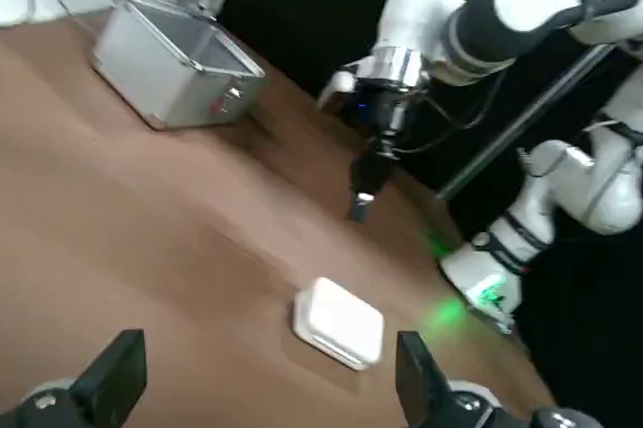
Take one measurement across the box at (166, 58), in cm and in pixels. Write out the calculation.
True size ≈ 26.1 cm
Opposite edges: (116, 8), (229, 121)
Size in the image = √((229 − 116)² + (121 − 8)²) = 160 px
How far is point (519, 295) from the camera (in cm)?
100.4
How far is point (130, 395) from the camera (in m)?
0.129
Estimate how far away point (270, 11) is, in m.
1.418
